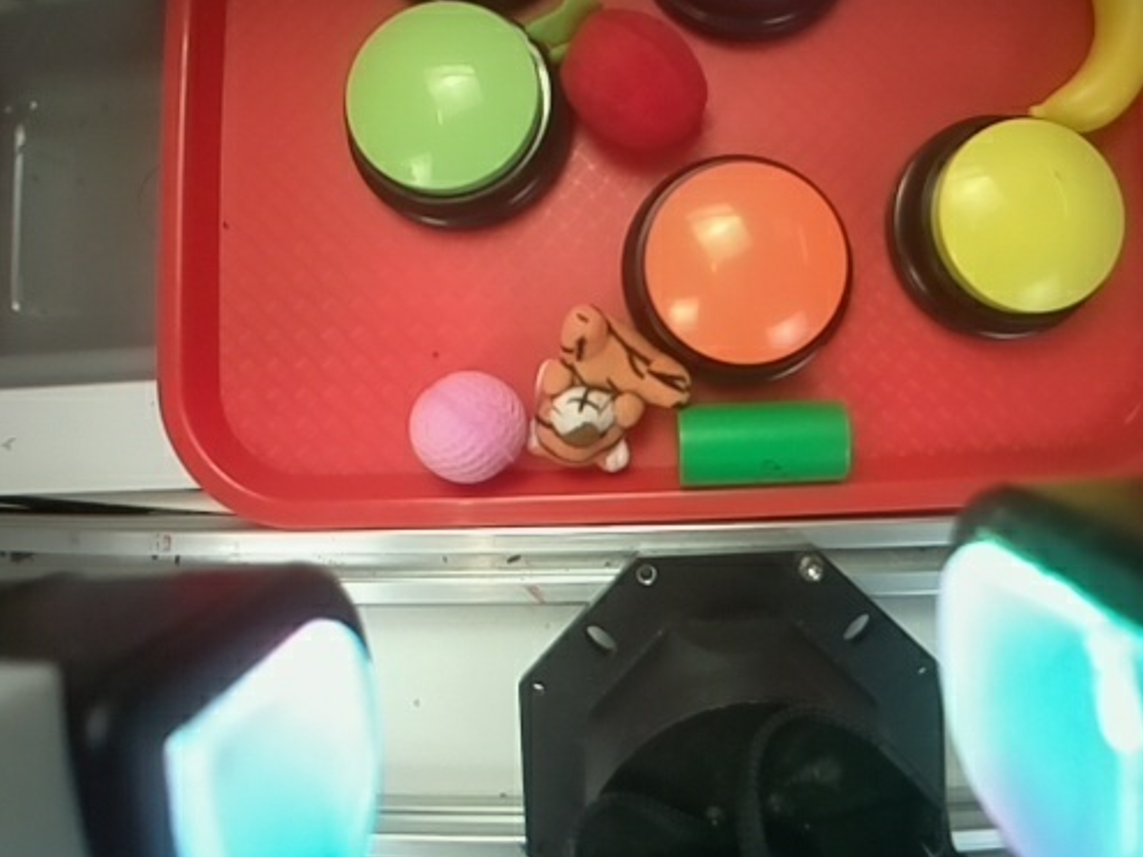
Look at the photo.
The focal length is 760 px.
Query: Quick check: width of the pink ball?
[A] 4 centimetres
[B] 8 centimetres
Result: A
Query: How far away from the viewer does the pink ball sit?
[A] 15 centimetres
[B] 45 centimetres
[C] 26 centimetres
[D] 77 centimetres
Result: C
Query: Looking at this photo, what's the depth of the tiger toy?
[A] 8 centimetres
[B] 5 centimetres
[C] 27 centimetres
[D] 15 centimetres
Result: C
